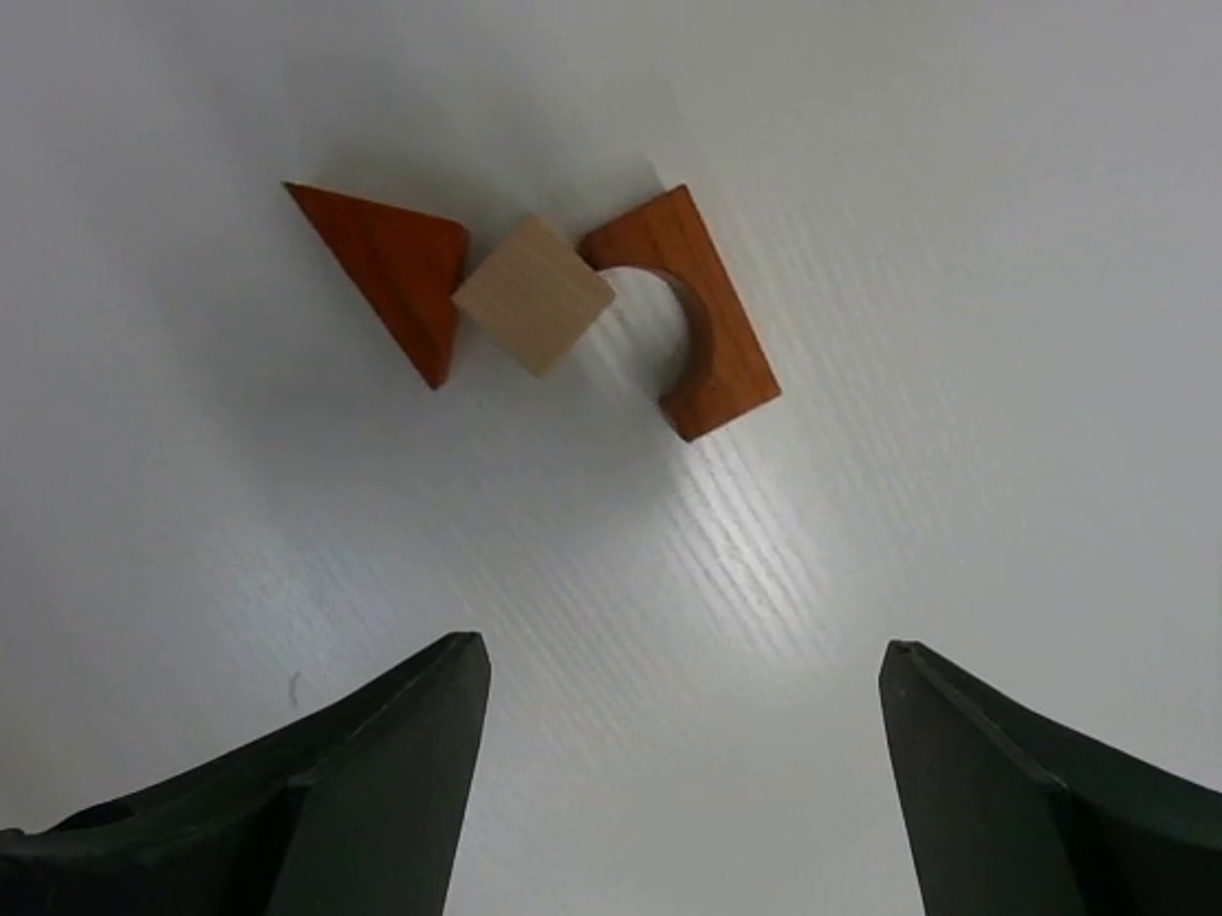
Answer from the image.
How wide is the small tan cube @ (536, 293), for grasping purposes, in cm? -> Around 2.9 cm across.
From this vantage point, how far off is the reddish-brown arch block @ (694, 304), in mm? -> The camera is 233 mm from the reddish-brown arch block @ (694, 304).
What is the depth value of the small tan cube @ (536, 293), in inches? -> The small tan cube @ (536, 293) sits about 8.4 in away.
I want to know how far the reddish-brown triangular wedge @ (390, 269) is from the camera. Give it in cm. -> The reddish-brown triangular wedge @ (390, 269) sits about 20.7 cm away.
